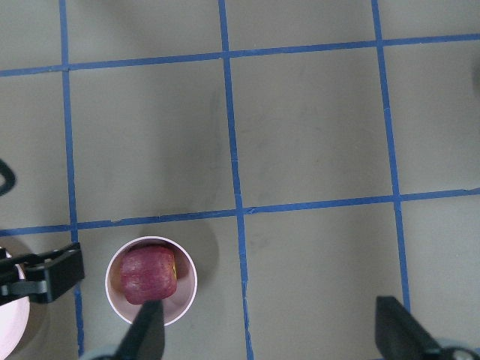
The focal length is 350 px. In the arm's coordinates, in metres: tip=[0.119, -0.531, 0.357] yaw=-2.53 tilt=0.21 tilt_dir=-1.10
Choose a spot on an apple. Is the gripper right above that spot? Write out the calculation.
Apple: pixel (147, 266)
Where the gripper would land: (245, 246)
Offset right in the image: about -0.130 m
Offset up in the image: about -0.018 m
Image right, in the arm's axes = (cos(yaw), sin(yaw)) = (cos(-2.53), sin(-2.53)) = (-0.819, -0.574)
Image up, in the arm's axes = (-sin(yaw), cos(yaw)) = (0.574, -0.819)
Move = offset right * image right + offset up * image up = -0.130 * (-0.819, -0.574) + (-0.018) * (0.574, -0.819) = (0.096, 0.089) m
Goal = tip + move = (0.119, -0.531) + (0.096, 0.089) = (0.215, -0.442) m
Length of the move = sqrt(0.096^2 + 0.089^2) = 0.131 m
Lined up (within 0.02 m)? 0.131 >= 0.02, so no
